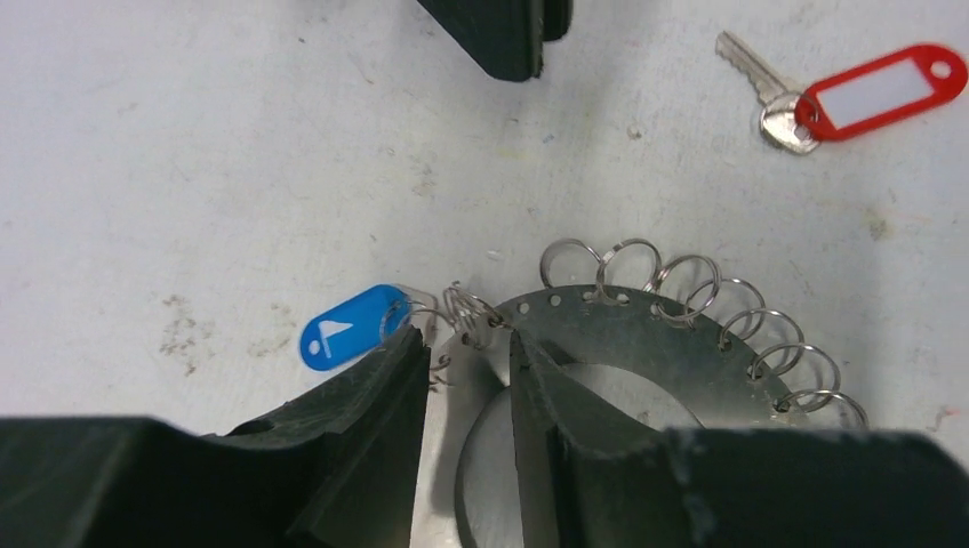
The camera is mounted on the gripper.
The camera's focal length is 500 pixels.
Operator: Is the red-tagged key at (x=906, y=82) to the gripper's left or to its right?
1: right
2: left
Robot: 1
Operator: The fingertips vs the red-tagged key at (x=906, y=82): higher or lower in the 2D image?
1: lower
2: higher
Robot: 1
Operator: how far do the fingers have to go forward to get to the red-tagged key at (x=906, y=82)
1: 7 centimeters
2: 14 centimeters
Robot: 1
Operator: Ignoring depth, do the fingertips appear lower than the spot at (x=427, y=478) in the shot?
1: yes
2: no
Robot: 2
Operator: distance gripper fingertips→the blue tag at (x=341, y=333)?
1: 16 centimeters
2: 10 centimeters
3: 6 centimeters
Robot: 3
